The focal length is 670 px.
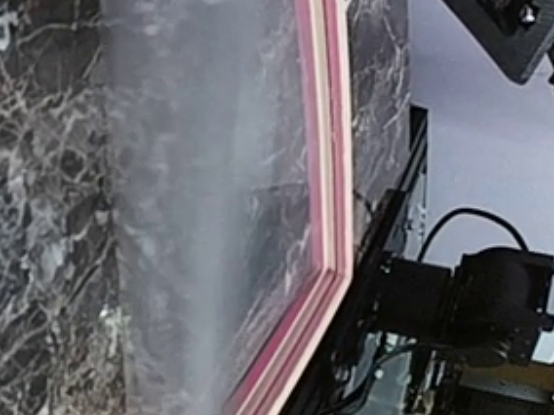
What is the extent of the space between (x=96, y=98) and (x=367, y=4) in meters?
0.281

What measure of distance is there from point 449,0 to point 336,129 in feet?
0.465

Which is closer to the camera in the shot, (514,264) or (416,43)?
(514,264)

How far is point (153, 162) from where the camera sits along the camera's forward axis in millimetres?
220

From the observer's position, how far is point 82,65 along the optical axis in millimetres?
179

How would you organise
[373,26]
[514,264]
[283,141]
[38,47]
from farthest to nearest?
[514,264], [373,26], [283,141], [38,47]

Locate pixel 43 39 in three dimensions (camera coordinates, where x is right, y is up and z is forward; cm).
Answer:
(-6.0, 4.3, 16.2)

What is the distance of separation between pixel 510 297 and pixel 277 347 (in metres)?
0.207

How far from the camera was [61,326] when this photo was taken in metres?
0.196

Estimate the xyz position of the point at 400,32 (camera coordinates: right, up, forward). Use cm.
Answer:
(10.2, 13.7, 52.1)

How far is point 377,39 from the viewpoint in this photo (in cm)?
46.3

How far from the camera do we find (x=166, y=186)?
23.1 centimetres

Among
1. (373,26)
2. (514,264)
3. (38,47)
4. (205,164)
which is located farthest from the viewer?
(514,264)

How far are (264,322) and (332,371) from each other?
0.171 m

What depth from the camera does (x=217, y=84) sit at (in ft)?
0.822

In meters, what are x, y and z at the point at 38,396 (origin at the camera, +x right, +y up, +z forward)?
(-0.071, -0.060, 0.191)

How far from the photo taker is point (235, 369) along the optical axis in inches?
13.01

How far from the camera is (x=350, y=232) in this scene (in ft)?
1.352

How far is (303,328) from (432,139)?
36.7 cm

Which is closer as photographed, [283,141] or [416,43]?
[283,141]

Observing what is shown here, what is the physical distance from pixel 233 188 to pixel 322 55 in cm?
9.4

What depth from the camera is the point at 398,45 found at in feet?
1.710
